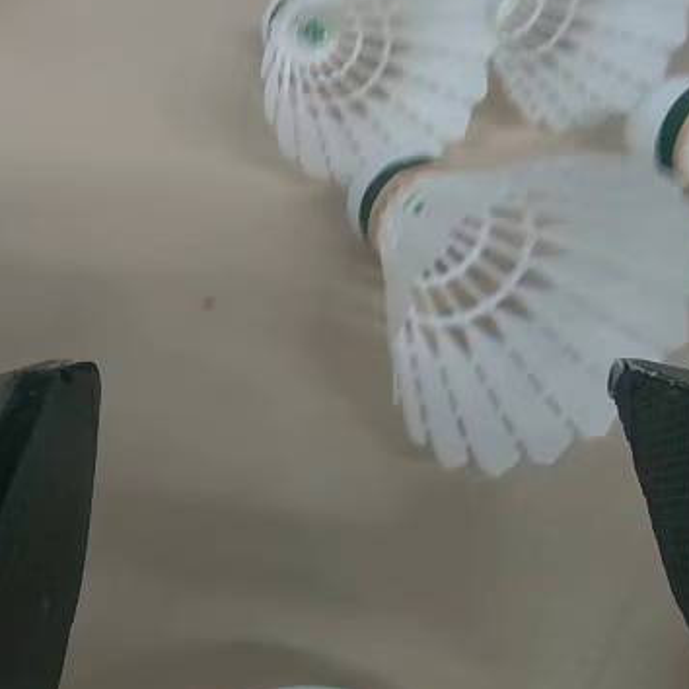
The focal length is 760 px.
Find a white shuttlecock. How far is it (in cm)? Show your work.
Pixel: (376, 43)
Edges: (265, 91), (479, 24)
Span in the image = sqrt((479 - 265)**2 + (91 - 24)**2) = 224 px
True span ~ 6.7 cm
Depth = focal length * true span / span in the image = 760 * 6.7 / 224 = 22.7 cm
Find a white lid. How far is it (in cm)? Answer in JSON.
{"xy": [649, 117], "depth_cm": 22.2}
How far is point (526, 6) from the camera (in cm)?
24.3
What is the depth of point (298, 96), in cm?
23.0
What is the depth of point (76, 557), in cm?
8.6
